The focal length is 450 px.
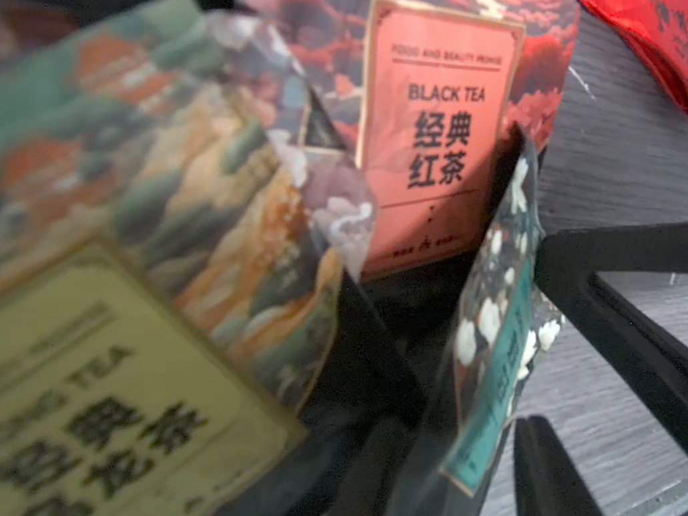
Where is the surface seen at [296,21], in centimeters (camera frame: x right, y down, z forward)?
(-0.7, -3.2, 6.4)

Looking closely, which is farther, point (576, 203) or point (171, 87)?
point (576, 203)

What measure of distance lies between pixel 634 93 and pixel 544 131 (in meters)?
0.074

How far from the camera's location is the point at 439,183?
0.269 ft

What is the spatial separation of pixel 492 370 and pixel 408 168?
4.4cm

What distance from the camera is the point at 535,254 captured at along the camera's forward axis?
0.363 ft

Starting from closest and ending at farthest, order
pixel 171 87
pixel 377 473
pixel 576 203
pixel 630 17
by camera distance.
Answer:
pixel 171 87 < pixel 377 473 < pixel 630 17 < pixel 576 203

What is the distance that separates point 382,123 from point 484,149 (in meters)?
0.025

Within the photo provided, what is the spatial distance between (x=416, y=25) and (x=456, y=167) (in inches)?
1.00

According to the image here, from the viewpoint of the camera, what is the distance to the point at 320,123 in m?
0.067

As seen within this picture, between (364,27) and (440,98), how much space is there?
0.017 meters

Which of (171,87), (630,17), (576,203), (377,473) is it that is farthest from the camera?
(576,203)

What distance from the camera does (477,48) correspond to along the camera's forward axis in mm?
75

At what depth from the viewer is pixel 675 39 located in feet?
0.395

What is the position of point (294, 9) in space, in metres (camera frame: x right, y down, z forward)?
(-0.007, -0.033, 0.064)

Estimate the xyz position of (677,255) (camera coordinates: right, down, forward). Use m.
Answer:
(0.073, 0.000, 0.086)

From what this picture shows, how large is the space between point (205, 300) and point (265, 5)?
0.039 m

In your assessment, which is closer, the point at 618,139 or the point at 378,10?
the point at 378,10

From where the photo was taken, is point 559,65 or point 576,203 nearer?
point 559,65

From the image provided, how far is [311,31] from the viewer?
6.5cm

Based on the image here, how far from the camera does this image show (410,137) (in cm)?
7.5

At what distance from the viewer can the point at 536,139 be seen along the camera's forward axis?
0.094 m

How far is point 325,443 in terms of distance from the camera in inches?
3.46
